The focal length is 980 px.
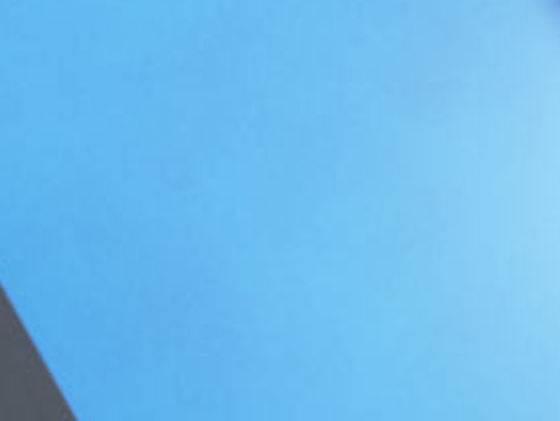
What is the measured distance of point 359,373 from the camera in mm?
124

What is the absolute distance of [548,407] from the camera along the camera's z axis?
123 mm

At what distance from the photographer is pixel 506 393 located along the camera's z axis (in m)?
0.12

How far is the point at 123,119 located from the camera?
0.421 ft

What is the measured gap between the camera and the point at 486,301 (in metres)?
0.12

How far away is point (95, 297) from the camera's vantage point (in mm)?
126

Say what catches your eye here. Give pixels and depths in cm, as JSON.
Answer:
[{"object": "tray", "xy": [311, 210], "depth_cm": 12.6}]

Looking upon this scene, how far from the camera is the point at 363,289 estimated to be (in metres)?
0.12

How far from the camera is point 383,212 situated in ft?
0.41

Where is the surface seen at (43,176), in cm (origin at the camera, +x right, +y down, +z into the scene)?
(-3.1, -0.5, 12.8)
